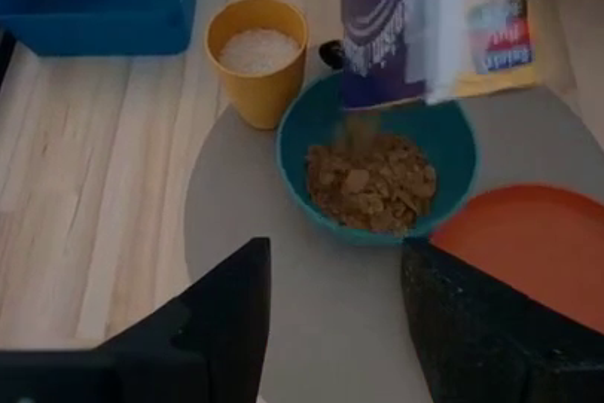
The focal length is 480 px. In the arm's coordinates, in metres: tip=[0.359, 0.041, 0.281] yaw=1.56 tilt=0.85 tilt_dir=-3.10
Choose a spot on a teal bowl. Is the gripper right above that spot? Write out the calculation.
Teal bowl: pixel (432, 124)
Going straight down, the gripper lands at: (339, 386)
Gap right in the picture ≈ 0.083 m
Gap up in the picture ≈ 0.193 m
Picture right, in the arm's axes = (cos(yaw), sin(yaw)) = (cos(1.56), sin(1.56)) = (0.011, 1.000)
Picture up, in the arm's axes = (-sin(yaw), cos(yaw)) = (-1.000, 0.011)
Move = gap right × picture right + gap up × picture up = 0.083 × (0.011, 1.000) + 0.193 × (-1.000, 0.011) = (-0.192, 0.085) m
New position = tip + move = (0.359, 0.041) + (-0.192, 0.085) = (0.167, 0.126) m
Length of the move = √((-0.192)² + 0.085²) = 0.210 m
Lined up (within 0.02 m)? 0.210 ≥ 0.02, so no
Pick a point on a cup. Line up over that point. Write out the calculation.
Cup: pixel (262, 94)
Going straight down, the gripper lands at: (339, 386)
Gap right in the picture ≈ -0.053 m
Gap up in the picture ≈ 0.204 m
Picture right, in the arm's axes = (cos(yaw), sin(yaw)) = (cos(1.56), sin(1.56)) = (0.011, 1.000)
Picture up, in the arm's axes = (-sin(yaw), cos(yaw)) = (-1.000, 0.011)
Move = gap right × picture right + gap up × picture up = -0.053 × (0.011, 1.000) + 0.204 × (-1.000, 0.011) = (-0.205, -0.051) m
New position = tip + move = (0.359, 0.041) + (-0.205, -0.051) = (0.154, -0.010) m
Length of the move = √((-0.205)² + (-0.051)²) = 0.211 m
Lined up before moving (within 0.02 m)? 0.211 ≥ 0.02, so no
